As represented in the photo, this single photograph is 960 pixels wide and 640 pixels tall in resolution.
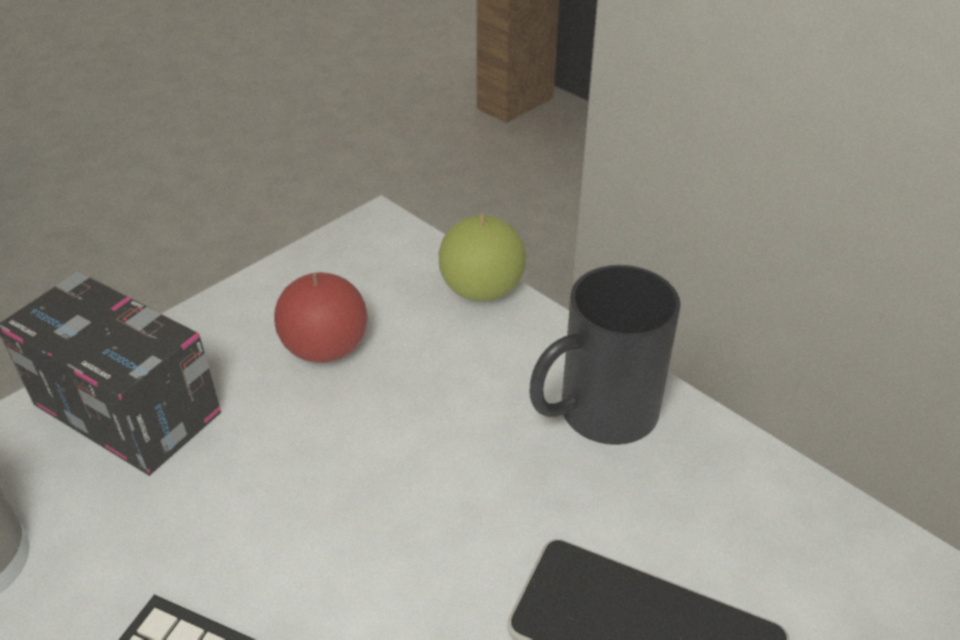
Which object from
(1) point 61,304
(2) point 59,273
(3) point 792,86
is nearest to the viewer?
(1) point 61,304

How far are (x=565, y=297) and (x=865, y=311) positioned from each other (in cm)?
124.3

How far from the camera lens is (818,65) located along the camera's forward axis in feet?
2.84

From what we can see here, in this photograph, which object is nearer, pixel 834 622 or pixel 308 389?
pixel 834 622

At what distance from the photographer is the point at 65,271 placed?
2.26m

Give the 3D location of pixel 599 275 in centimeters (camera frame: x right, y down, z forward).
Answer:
(8.3, -3.1, 64.5)

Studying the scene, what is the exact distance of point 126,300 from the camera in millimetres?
655

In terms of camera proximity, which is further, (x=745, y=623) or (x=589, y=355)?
(x=589, y=355)

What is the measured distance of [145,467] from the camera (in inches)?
25.04

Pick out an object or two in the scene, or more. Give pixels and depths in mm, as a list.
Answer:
- mug (610, 362): 610 mm

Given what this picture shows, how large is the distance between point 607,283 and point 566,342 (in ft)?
0.22

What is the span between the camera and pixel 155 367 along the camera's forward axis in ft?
1.99

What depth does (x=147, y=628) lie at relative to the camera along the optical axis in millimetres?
540

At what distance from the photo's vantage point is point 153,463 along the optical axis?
0.64m

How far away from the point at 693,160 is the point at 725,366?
0.894 feet

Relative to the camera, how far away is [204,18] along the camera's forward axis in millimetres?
3306

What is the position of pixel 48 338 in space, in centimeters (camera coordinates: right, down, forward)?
(-29.1, 1.2, 62.7)

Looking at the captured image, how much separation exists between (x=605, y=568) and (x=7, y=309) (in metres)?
1.98
